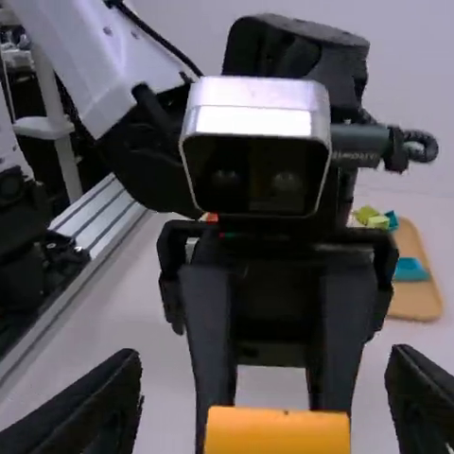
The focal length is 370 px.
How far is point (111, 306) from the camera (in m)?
0.499
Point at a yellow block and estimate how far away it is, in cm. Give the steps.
Pixel: (277, 432)
Endpoints: (205, 429), (350, 429)
Apparent span = 350 - 205 = 145 px
Real span: about 3.2 cm
Depth = focal length * real span / apparent span = 370 * 3.2 / 145 = 8.2 cm
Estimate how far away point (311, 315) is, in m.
0.160
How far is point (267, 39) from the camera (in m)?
0.174
